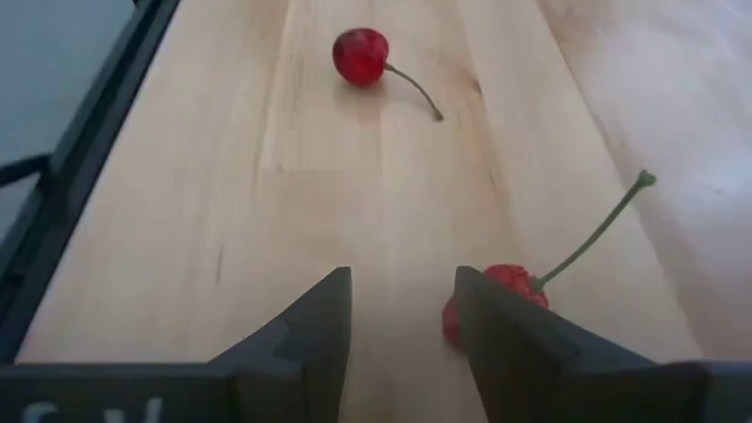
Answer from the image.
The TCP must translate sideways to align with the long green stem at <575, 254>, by 6 centimeters to the right.
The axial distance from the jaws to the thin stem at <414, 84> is 8 centimeters.
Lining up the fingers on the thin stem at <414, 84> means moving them 1 centimeter to the right and 5 centimeters up.
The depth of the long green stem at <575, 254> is 13 centimeters.
